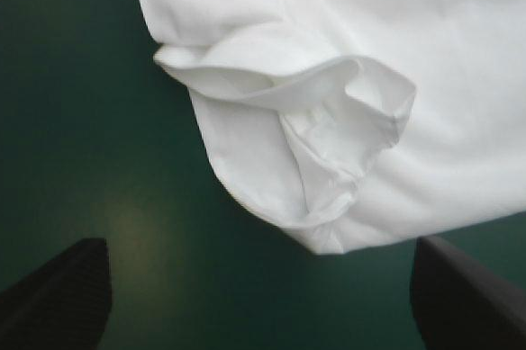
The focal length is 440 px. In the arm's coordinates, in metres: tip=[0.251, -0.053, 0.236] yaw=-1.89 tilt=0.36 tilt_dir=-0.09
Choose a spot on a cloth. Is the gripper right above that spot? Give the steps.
Cloth: at (302, 56)
Where the gripper would land: (283, 198)
Offset right in the picture ~ 0.013 m
Offset up in the picture ~ 0.081 m
Picture right, in the arm's axes = (cos(yaw), sin(yaw)) = (cos(-1.89), sin(-1.89)) = (-0.314, -0.949)
Picture up, in the arm's axes = (-sin(yaw), cos(yaw)) = (0.949, -0.314)
Move = offset right * picture right + offset up * picture up = 0.013 * (-0.314, -0.949) + 0.081 * (0.949, -0.314) = (0.073, -0.038) m
New position = tip + move = (0.251, -0.053) + (0.073, -0.038) = (0.324, -0.091) m
Distance to move = sqrt(0.073**2 + (-0.038)**2) = 0.082 m
Lined up (within 0.02 m)? 0.082 >= 0.02, so no
